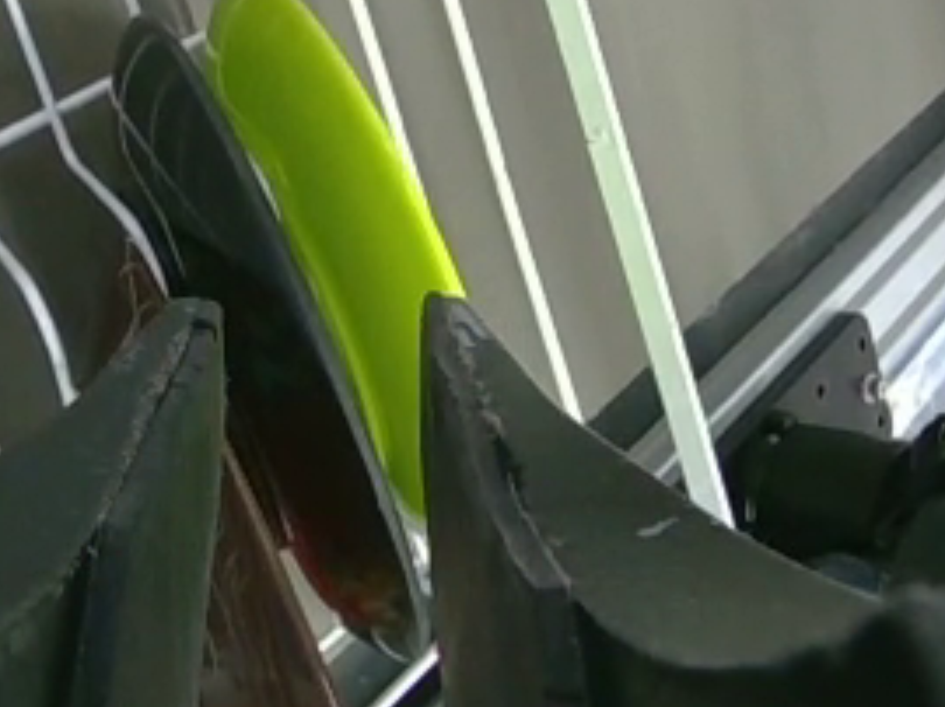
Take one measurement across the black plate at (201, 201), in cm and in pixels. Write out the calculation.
Real span ≈ 13.5 cm
Edges: (131, 25), (391, 653)
Span in pixels = √((391 − 131)² + (653 − 25)²) = 680 px
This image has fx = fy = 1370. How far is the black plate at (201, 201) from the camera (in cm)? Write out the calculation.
Depth = focal length × real span / span in pixels = 1370 × 13.5 / 680 = 27.2 cm
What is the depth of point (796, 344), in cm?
58.9
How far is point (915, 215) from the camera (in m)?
0.665
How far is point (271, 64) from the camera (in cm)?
27.6
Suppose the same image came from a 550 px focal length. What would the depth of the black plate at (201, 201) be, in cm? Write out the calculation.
Depth = focal length × real span / span in pixels = 550 × 13.5 / 680 = 10.9 cm
